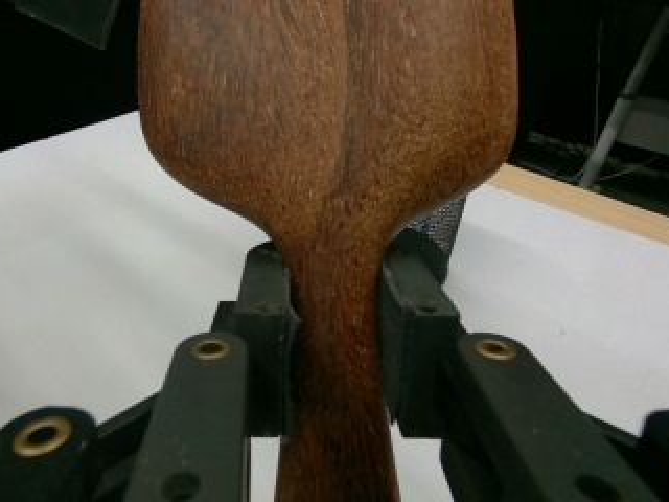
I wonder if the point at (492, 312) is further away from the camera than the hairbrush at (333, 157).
yes

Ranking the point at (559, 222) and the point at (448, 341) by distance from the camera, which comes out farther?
the point at (559, 222)

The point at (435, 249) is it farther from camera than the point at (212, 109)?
yes

